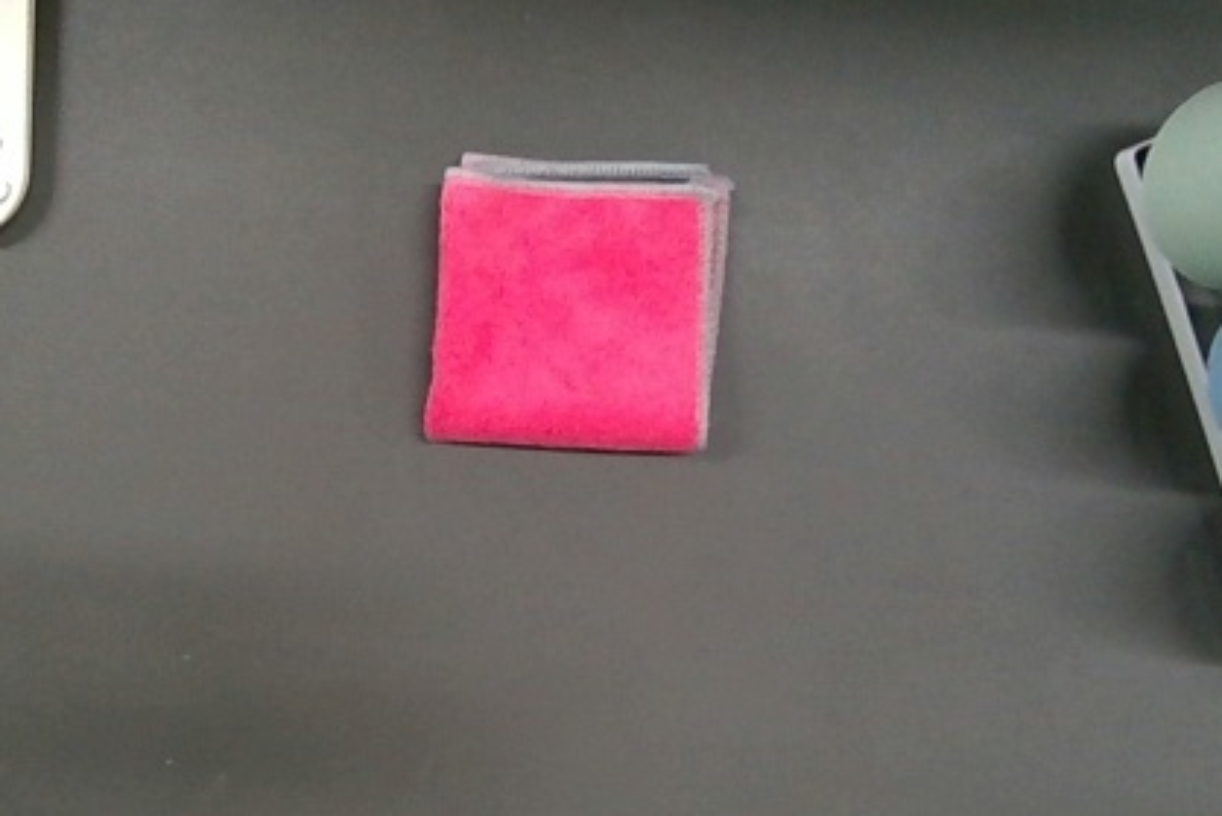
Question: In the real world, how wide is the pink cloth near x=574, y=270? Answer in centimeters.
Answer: Probably around 11.7 centimeters.

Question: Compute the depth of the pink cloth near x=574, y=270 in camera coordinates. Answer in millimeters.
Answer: It's roughly 476 millimeters from the lens.

